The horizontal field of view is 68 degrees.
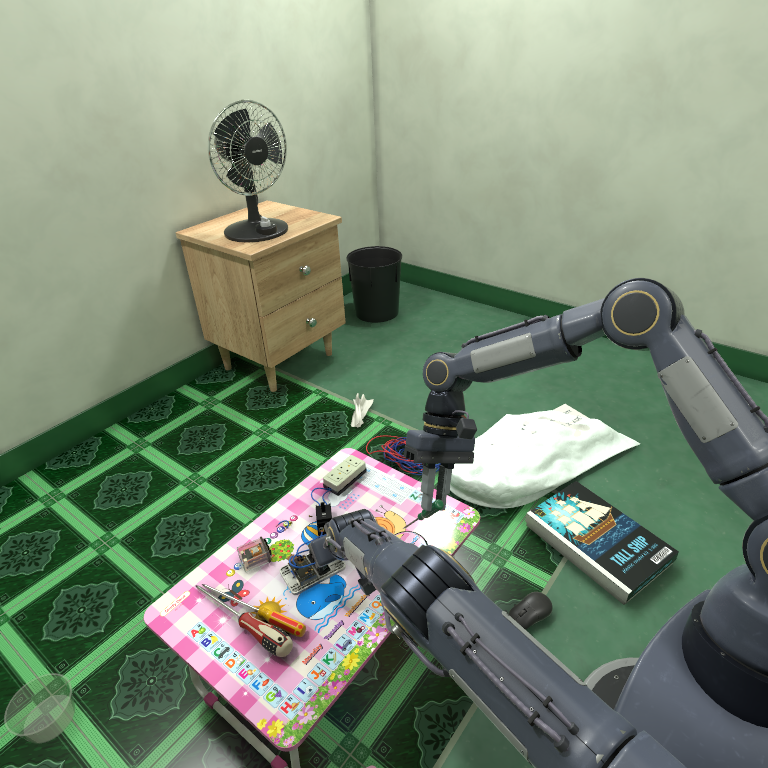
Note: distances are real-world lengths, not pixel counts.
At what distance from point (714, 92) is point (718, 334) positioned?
80.8 centimetres

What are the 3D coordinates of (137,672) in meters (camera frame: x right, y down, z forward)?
(-0.535, 0.626, 1.240)

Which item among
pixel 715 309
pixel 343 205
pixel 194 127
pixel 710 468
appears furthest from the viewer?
pixel 343 205

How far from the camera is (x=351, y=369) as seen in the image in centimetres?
221.7

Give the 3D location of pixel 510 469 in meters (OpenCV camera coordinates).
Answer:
(0.358, 0.242, 1.618)

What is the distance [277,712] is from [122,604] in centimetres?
65.6

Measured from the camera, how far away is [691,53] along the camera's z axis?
5.709ft

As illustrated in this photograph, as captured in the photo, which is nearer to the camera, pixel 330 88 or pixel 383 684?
pixel 383 684

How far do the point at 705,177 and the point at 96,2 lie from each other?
1.885 meters

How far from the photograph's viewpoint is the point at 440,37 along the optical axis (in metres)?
2.190

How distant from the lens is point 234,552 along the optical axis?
1.186 meters

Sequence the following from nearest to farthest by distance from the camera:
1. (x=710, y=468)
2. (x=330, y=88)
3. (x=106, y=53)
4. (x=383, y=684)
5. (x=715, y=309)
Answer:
(x=710, y=468) → (x=383, y=684) → (x=106, y=53) → (x=715, y=309) → (x=330, y=88)

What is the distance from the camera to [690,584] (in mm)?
1371

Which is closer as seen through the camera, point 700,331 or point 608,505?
point 700,331

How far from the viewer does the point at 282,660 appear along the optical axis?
0.988 metres

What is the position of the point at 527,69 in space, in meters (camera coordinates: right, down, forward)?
(0.515, -1.128, 2.051)

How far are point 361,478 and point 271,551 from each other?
27.6 cm

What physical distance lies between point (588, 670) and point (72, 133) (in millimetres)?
1877

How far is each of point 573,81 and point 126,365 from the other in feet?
5.981

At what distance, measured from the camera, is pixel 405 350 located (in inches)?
91.36

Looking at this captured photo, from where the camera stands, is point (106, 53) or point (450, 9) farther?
point (450, 9)

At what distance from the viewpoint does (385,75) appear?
2409mm

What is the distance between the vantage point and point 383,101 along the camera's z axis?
247.4 cm
